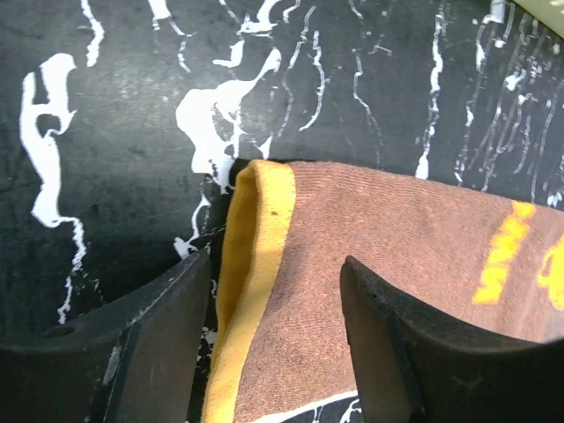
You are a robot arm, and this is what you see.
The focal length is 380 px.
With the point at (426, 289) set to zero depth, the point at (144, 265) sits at -9.1 cm.
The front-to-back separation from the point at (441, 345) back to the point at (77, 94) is 5.3 cm.
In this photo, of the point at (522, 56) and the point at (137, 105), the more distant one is the point at (522, 56).
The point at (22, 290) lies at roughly 11.8 cm from the camera.
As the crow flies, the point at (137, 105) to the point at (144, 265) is 5.6 cm.
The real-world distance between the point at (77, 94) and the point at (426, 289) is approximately 20.5 cm.
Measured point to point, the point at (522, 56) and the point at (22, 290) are 29.2 cm apart.
